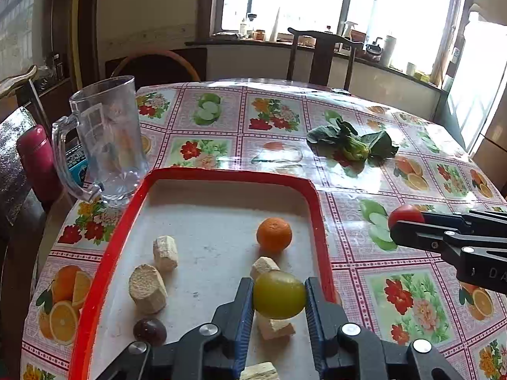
Q: Suppose the yellow-green fruit at (278, 293) leans over sideways onto the red tomato at (407, 213). Which side of the yellow-green fruit at (278, 293) should be propped, right or left, camera's view?
A: right
Q: Which side of the red tomato at (407, 213) needs a block so the yellow-green fruit at (278, 293) can't slide sideways into it, right or left, from the camera's view?
A: left
Q: To touch the yellow-green fruit at (278, 293), would the camera have to travel farther than the red tomato at (407, 213) is from it?
A: no
Q: A shout from the camera bounces off each object. Which of the yellow-green fruit at (278, 293) or the red tomato at (407, 213) sends its echo back slower?
A: the red tomato
